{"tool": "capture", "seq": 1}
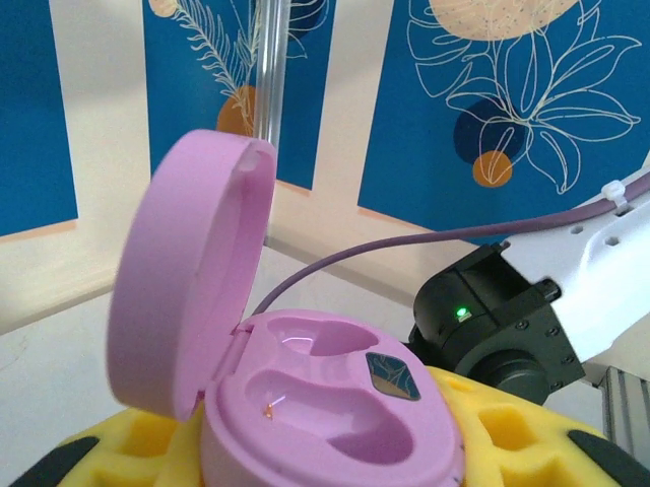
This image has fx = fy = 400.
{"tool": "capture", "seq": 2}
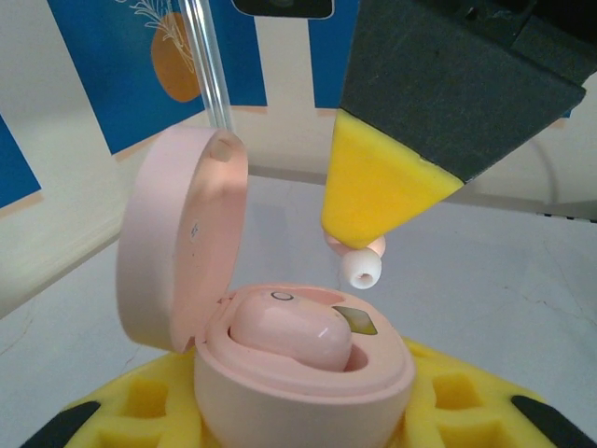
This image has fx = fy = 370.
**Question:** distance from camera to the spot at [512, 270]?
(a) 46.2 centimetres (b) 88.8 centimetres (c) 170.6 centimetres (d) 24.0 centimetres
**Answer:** (a) 46.2 centimetres

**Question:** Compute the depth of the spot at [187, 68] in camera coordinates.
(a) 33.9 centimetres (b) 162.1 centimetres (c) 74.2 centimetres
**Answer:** (c) 74.2 centimetres

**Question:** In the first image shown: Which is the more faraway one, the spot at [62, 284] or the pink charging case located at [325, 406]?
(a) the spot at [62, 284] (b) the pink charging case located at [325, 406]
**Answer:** (a) the spot at [62, 284]

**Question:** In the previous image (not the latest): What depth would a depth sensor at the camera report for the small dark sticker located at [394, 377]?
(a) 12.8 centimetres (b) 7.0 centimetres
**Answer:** (b) 7.0 centimetres

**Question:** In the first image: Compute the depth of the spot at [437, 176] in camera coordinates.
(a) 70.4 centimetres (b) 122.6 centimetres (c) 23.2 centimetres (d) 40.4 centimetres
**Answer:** (a) 70.4 centimetres

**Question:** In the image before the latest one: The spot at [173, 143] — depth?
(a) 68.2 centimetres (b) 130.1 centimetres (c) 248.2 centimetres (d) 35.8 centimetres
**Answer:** (a) 68.2 centimetres

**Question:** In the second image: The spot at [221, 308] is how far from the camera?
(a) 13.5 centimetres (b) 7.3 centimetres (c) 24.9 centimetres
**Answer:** (b) 7.3 centimetres

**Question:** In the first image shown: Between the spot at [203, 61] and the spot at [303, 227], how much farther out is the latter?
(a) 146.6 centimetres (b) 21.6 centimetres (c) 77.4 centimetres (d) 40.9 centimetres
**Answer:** (b) 21.6 centimetres

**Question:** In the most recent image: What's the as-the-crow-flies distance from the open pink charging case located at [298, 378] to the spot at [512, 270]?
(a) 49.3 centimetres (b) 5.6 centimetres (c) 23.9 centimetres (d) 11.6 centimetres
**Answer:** (a) 49.3 centimetres

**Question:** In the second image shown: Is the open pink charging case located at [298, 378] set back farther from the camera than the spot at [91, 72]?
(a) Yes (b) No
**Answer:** (b) No

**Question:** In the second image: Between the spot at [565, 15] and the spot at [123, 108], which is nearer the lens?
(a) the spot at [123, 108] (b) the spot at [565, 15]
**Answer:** (b) the spot at [565, 15]

